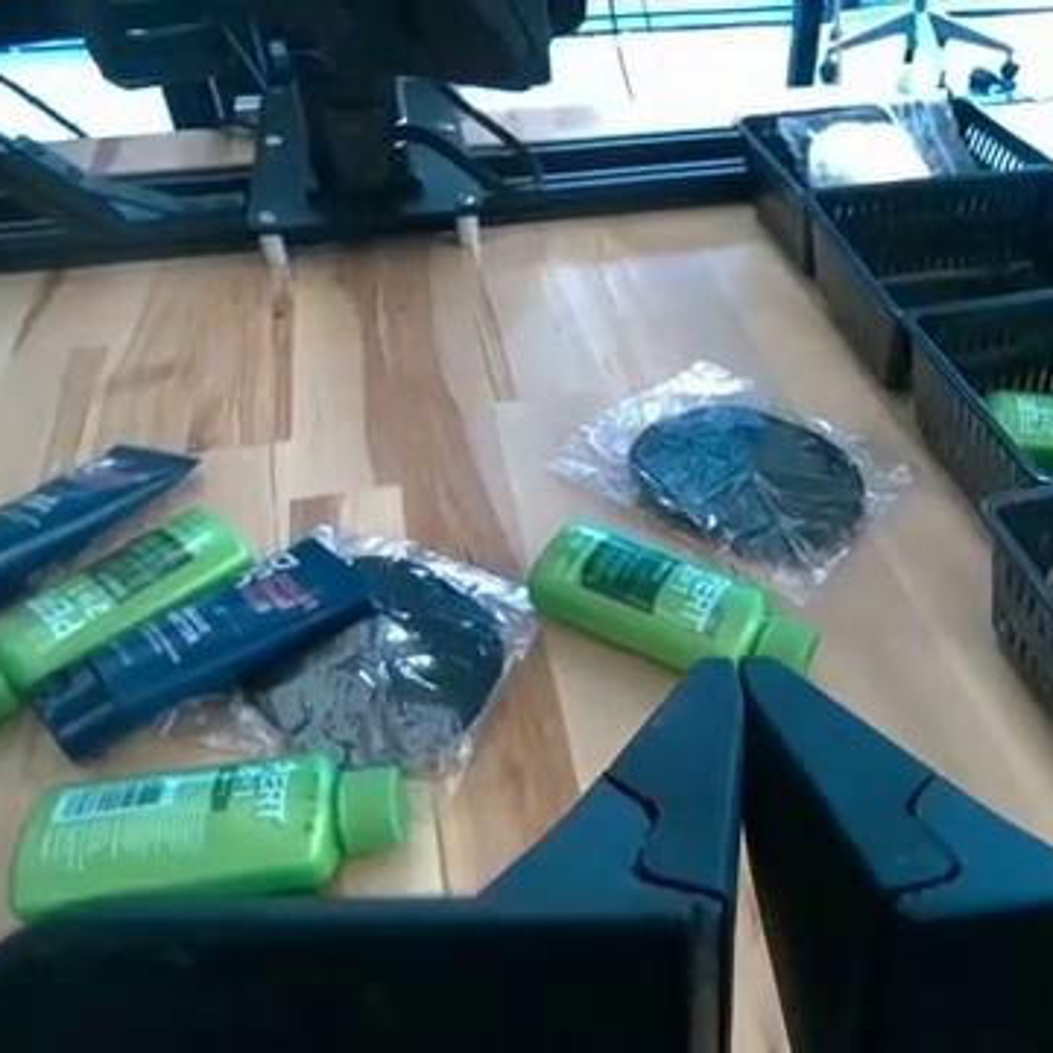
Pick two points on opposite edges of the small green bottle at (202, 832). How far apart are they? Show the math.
Actual size: about 9.8 cm
Edge pixels: (17, 852), (404, 811)
Size in pixels = sqrt((404 - 17)^2 + (852 - 811)^2) = 389 px
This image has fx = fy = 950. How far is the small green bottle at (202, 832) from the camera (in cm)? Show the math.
Distance from the camera = focal length * actual size / size in pixels = 950 * 9.8 / 389 = 23.9 cm
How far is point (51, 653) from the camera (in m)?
0.292
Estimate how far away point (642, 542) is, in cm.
36.9
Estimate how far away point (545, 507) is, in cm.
38.2
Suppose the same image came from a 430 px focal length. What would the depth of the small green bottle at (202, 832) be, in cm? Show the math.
Distance from the camera = focal length * actual size / size in pixels = 430 * 9.8 / 389 = 10.8 cm
